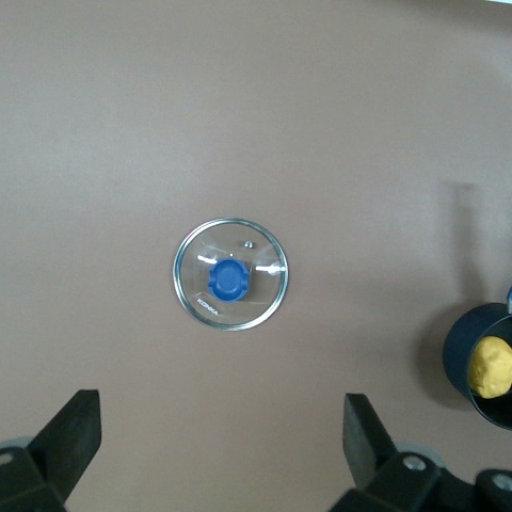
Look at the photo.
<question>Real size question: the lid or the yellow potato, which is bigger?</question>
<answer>the lid</answer>
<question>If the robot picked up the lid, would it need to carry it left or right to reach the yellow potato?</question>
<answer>right</answer>
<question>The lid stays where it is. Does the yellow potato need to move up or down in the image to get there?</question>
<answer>up</answer>
